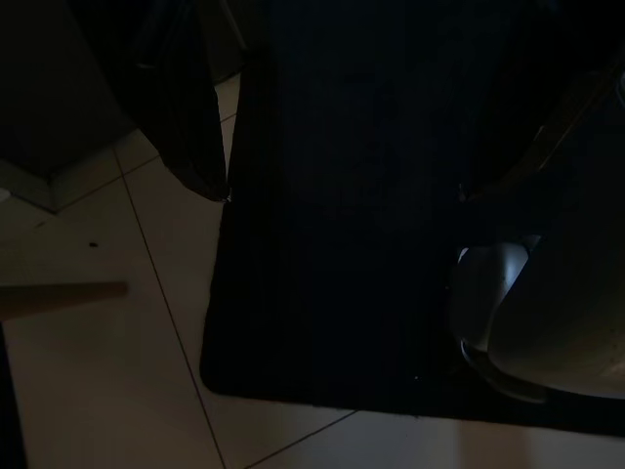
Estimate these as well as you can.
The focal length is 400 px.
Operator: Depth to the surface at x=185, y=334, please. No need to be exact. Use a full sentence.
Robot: The distance from the camera to the surface at x=185, y=334 is 63 cm.
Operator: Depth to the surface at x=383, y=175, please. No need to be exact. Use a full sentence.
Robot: The distance from the camera to the surface at x=383, y=175 is 62 cm.
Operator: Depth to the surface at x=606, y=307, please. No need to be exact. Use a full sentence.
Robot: The distance from the camera to the surface at x=606, y=307 is 15 cm.
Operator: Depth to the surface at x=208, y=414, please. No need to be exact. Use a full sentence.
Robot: The distance from the camera to the surface at x=208, y=414 is 60 cm.
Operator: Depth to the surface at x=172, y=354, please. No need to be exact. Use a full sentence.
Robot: The distance from the camera to the surface at x=172, y=354 is 63 cm.
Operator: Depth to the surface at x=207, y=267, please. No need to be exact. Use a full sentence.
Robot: The distance from the camera to the surface at x=207, y=267 is 63 cm.
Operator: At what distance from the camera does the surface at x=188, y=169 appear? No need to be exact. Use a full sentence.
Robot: The camera is separated from the surface at x=188, y=169 by 9 cm.
